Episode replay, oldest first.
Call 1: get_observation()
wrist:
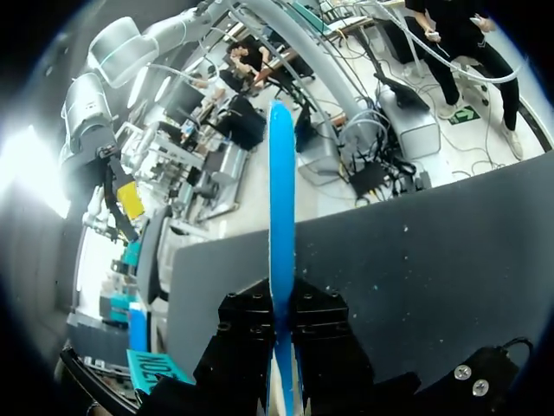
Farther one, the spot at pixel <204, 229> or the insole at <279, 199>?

the spot at pixel <204, 229>

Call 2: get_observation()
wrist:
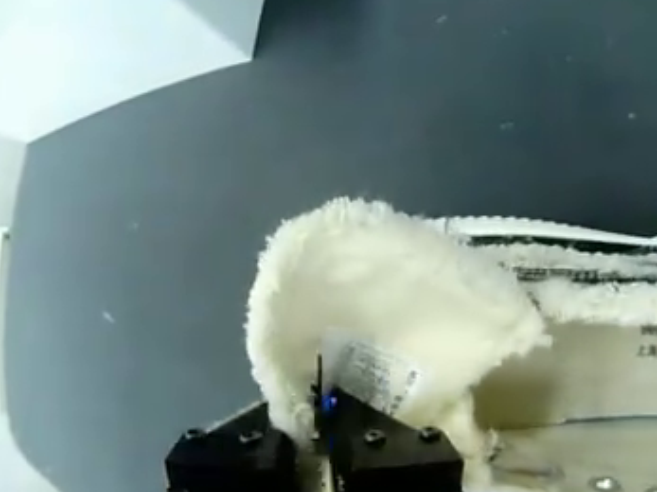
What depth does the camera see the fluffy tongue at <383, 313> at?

about 94 mm

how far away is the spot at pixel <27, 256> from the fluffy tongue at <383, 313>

about 440 mm

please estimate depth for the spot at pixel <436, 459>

about 72 mm

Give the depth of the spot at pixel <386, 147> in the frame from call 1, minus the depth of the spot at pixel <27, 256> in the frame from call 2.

455 mm

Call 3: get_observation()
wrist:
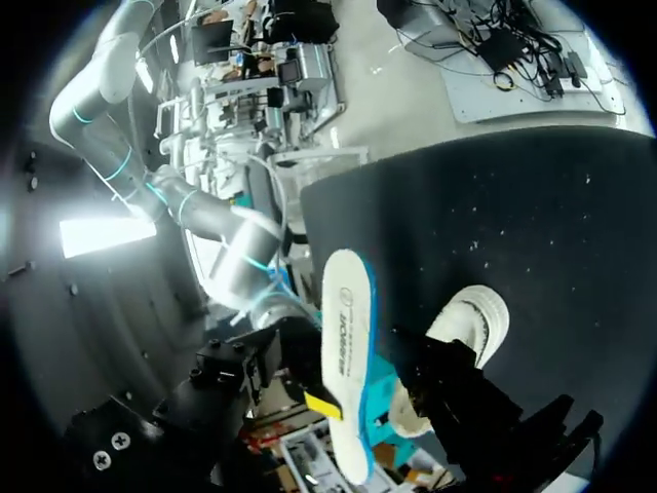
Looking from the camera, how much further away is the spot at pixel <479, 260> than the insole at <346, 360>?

about 52 mm

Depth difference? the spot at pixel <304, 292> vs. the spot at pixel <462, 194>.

about 1280 mm

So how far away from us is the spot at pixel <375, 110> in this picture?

about 1181 mm

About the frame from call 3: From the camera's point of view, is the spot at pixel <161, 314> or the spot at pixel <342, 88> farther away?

the spot at pixel <161, 314>

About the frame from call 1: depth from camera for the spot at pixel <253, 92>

about 3176 mm

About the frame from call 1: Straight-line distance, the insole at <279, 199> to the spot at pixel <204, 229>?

about 2343 mm

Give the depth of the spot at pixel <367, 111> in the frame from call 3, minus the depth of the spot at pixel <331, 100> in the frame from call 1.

-256 mm

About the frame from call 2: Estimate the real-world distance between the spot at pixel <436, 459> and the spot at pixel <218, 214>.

about 206 mm

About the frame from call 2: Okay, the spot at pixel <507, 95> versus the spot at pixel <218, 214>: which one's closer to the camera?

the spot at pixel <507, 95>

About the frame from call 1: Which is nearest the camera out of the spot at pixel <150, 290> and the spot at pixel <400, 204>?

the spot at pixel <400, 204>

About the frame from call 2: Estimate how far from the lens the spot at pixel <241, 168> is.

about 243 mm

